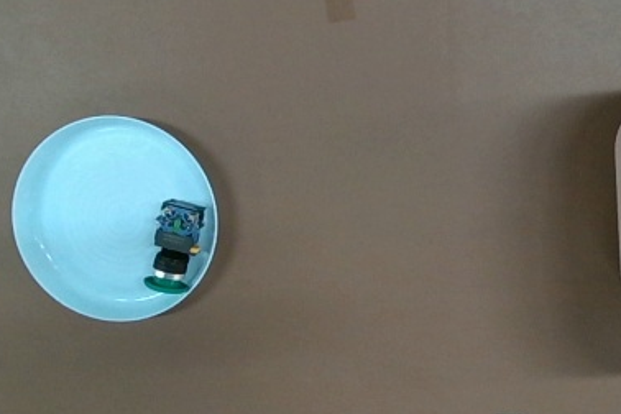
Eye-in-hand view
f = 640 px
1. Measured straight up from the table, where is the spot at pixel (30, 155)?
1.8cm
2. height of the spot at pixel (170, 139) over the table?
1.7cm
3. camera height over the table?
56.3cm
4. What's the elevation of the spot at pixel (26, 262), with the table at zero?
1.8cm
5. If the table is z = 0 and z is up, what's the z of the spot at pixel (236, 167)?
0.0cm
